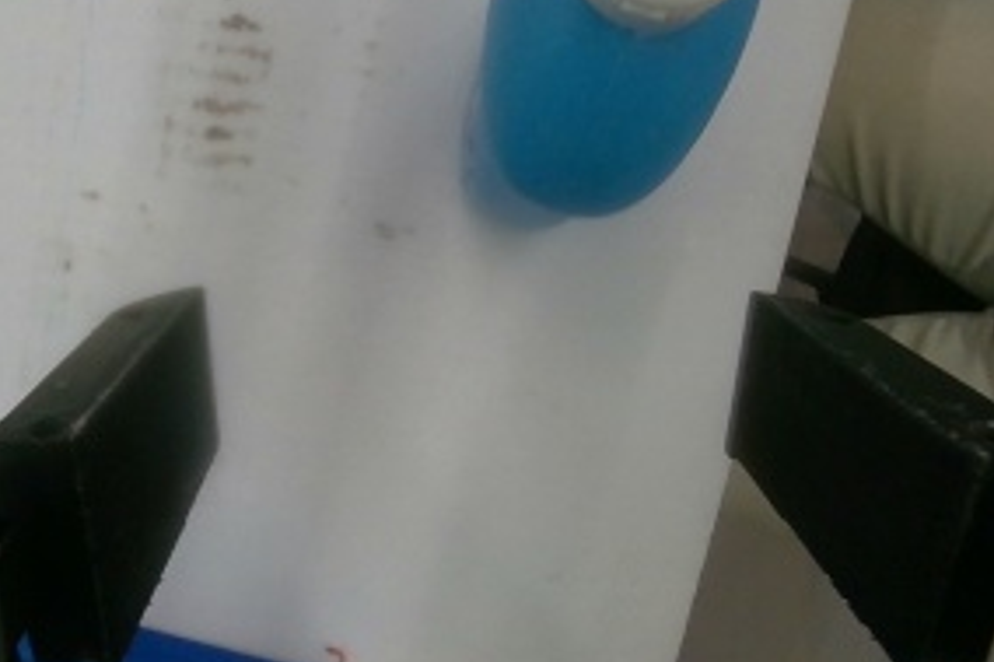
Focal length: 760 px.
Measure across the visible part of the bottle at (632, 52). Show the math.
Actual size ~ 4.9 cm
Endpoints: (487, 25), (734, 71)
Apparent size = sqrt((734 - 487)**2 + (71 - 25)**2) = 251 px
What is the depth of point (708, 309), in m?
0.31
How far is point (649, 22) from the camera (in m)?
0.13
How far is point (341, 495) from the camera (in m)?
0.33
